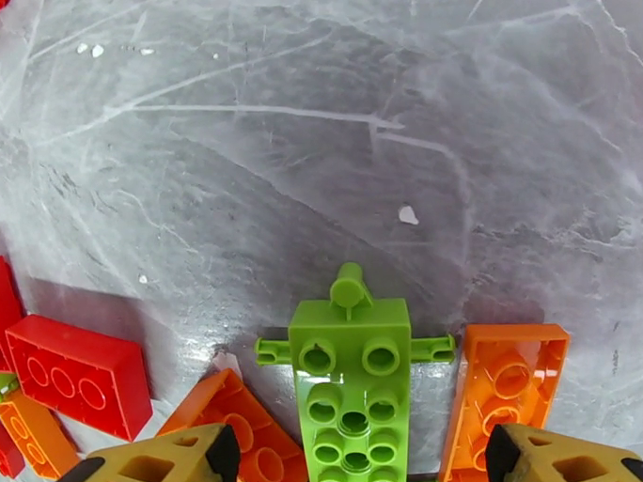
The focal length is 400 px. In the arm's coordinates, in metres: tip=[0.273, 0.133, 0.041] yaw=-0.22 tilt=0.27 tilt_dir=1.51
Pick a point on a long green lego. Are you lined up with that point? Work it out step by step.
Long green lego: at (354, 403)
Where the gripper would land: (368, 422)
Offset right in the image ≈ -0.003 m
Offset up in the image ≈ 0.005 m
Image right, in the arm's axes = (cos(yaw), sin(yaw)) = (cos(-0.22), sin(-0.22)) = (0.976, -0.218)
Image up, in the arm's axes = (-sin(yaw), cos(yaw)) = (0.218, 0.976)
Move = offset right · image right + offset up · image up = -0.003 · (0.976, -0.218) + 0.005 · (0.218, 0.976) = (-0.002, 0.006) m
Target = tip + move = (0.273, 0.133) + (-0.002, 0.006) = (0.271, 0.139) m
Length of the move = √((-0.002)² + 0.006²) = 0.006 m
Lined up (within 0.02 m)? 0.006 < 0.02, so yes
